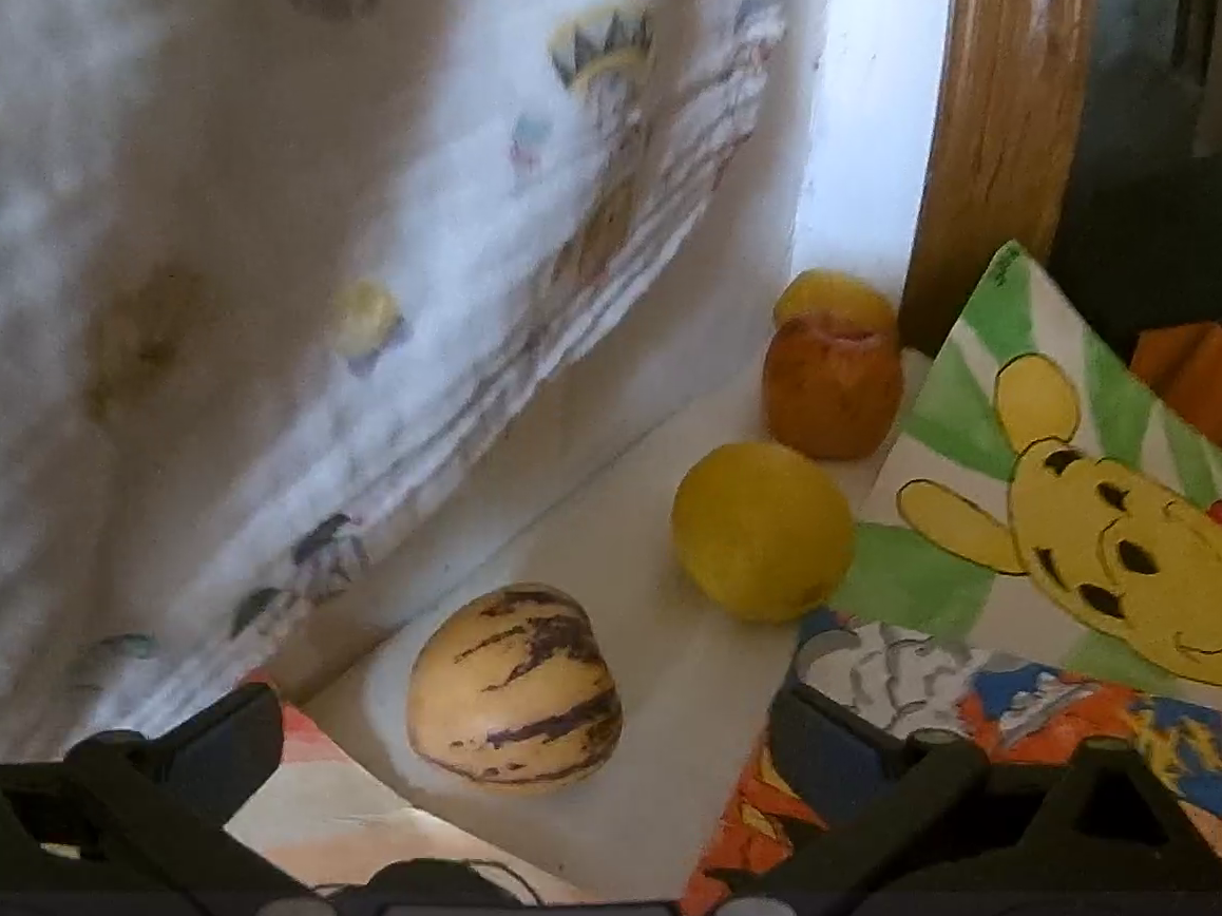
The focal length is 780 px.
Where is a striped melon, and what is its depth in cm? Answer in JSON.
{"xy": [510, 694], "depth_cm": 17.5}
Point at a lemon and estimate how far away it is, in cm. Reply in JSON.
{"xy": [762, 528], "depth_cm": 22.9}
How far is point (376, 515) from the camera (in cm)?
17.3
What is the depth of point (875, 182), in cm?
36.7
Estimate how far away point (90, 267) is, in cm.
9.0
